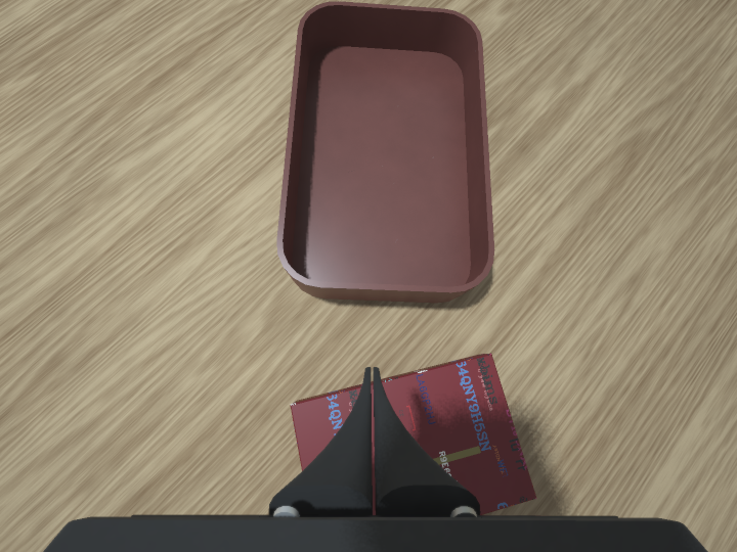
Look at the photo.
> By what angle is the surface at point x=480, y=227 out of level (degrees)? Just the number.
90
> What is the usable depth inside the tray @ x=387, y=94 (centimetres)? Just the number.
4
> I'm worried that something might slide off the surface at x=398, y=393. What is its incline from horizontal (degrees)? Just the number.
0
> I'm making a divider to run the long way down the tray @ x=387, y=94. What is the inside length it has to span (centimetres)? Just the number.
23
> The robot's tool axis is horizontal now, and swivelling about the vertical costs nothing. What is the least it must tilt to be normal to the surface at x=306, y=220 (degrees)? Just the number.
90
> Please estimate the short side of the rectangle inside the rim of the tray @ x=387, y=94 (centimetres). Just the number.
14
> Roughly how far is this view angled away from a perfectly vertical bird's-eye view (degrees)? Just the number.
14
